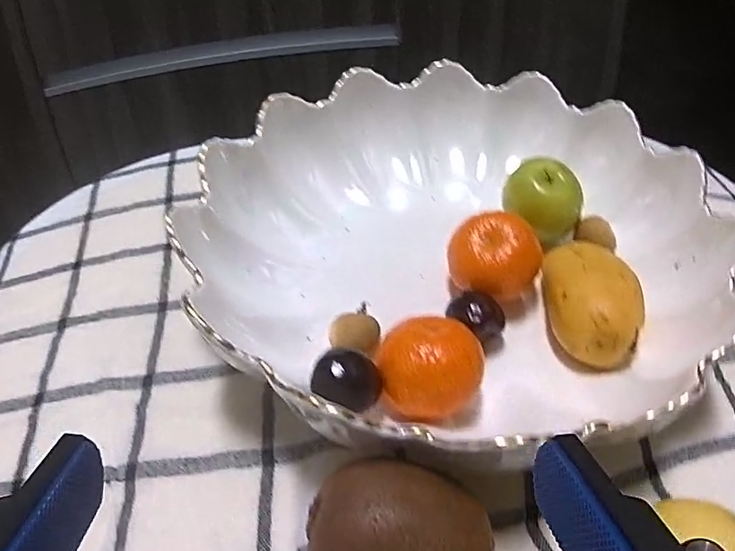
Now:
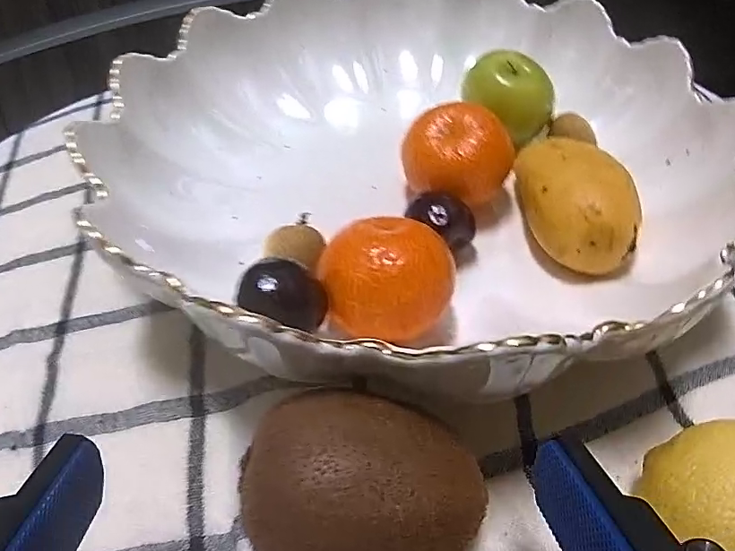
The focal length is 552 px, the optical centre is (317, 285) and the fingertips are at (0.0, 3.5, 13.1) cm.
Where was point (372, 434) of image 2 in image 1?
[411, 494]
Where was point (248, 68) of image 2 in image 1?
[317, 156]
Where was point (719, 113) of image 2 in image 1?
[723, 227]
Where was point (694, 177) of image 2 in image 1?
[695, 284]
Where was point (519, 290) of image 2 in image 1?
[537, 379]
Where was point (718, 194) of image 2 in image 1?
[712, 304]
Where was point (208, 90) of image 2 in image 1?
[282, 177]
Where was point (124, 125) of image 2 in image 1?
[211, 209]
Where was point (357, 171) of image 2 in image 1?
[408, 256]
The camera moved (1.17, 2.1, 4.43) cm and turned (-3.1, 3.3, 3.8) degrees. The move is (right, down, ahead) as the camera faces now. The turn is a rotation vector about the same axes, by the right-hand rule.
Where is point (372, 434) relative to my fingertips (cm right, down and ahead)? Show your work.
Same point in image 1: (411, 494)
Lens distortion: too large to triangulate
Depth ≈ 12.4 cm
Right of the camera = (x − centre x) × depth ÷ focal length = (372 − 317) × 12.4 ÷ 552 = 1.2 cm
Down from the camera = (y − centre y) × depth ÷ focal length = (434 − 285) × 12.4 ÷ 552 = 3.3 cm
Offset = (right, down, depth) − fingertips = (1.2, 3.3, 12.4) − (0.0, 3.5, 13.1) = (1.2, -0.2, -0.7) cm
Would closing now pinch that exact spot? yes
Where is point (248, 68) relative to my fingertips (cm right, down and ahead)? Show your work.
Same point in image 1: (317, 156)
Lens distortion: too large to triangulate
Depth ≈ 28.5 cm
Right of the camera ≈ -3.8 cm
Down from the camera ≈ -11.9 cm
Offset = (right, down, depth) − fingertips = (-3.8, -11.9, 28.5) − (0.0, 3.5, 13.1) = (-3.8, -15.4, 15.4) cm
Would closing now pinch that exact spot? no
